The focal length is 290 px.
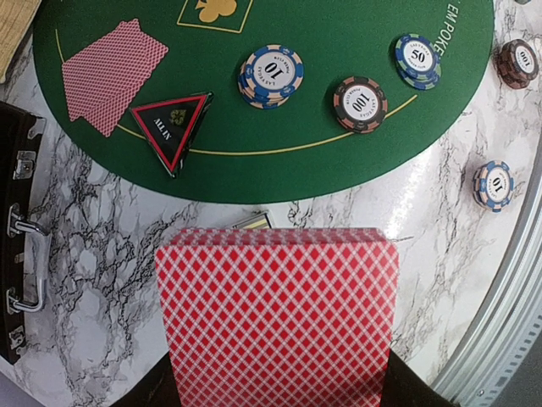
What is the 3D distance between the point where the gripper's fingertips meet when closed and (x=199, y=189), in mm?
145

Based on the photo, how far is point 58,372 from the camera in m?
0.244

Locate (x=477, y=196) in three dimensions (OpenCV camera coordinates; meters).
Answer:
(0.167, -0.011, 0.197)

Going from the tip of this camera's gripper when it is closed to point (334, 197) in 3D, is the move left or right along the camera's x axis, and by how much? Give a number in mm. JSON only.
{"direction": "right", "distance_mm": 42}

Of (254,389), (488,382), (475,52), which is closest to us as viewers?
(254,389)

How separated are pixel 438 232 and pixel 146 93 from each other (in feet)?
0.858

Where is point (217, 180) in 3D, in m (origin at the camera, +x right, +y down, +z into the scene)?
(-0.043, -0.021, 0.206)

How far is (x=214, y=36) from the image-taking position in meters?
0.191

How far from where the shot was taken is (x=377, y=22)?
18.6cm

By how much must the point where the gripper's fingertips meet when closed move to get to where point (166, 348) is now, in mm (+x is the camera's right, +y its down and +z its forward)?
(-103, 76, 137)

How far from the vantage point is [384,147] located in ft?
0.656

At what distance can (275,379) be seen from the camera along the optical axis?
0.232ft

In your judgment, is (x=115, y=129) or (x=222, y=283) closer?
(x=222, y=283)

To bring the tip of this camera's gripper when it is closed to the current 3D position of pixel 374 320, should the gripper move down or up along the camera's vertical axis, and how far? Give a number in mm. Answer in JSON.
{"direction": "up", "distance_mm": 24}

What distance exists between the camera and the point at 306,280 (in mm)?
67

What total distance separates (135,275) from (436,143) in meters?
0.273

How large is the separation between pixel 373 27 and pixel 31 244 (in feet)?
1.241

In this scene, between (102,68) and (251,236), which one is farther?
(102,68)

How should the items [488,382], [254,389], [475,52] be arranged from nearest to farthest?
1. [254,389]
2. [475,52]
3. [488,382]

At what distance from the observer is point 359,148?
0.658 ft

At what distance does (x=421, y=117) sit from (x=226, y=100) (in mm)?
150

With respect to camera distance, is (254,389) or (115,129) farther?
(115,129)

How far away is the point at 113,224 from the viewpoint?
215 mm

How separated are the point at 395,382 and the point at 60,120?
0.975 feet

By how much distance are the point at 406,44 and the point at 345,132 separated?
91 mm

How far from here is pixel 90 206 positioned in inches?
8.40

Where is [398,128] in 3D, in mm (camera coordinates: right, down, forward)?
(93, -61, 198)
